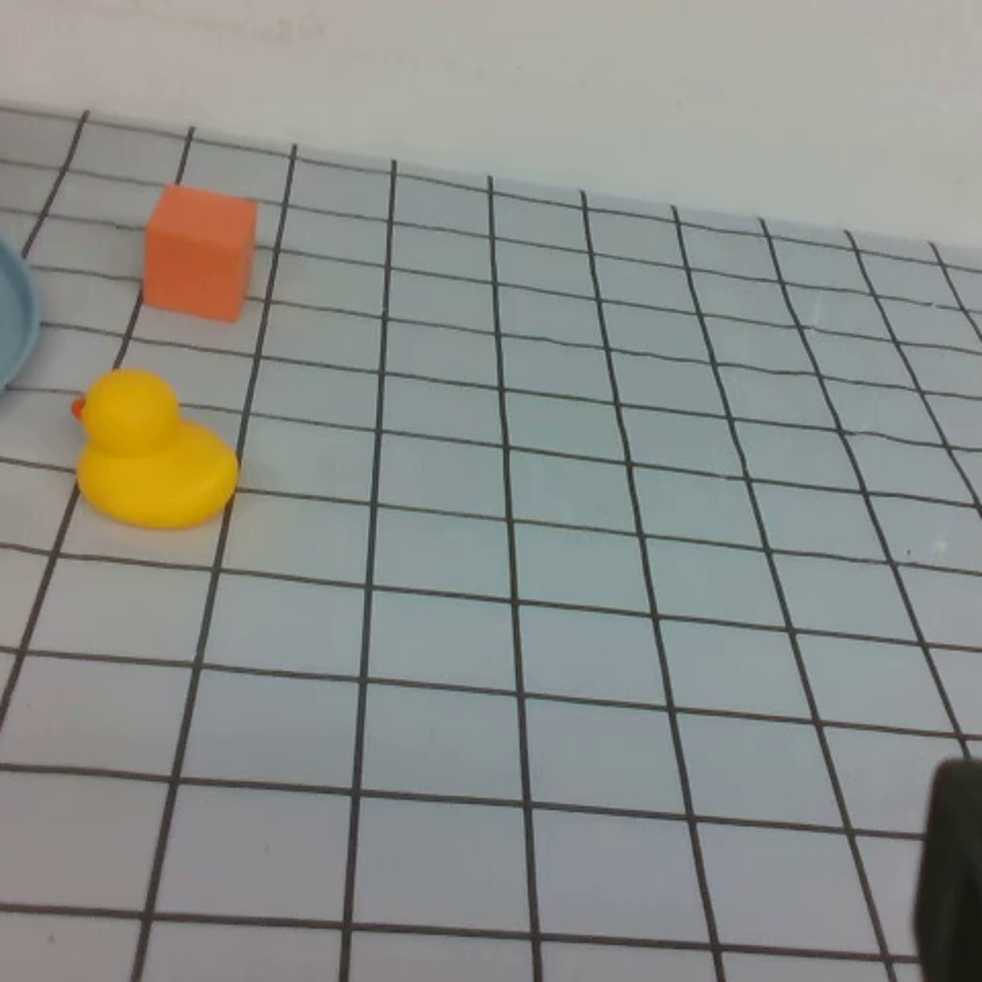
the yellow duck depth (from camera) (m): 0.359
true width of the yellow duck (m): 0.049
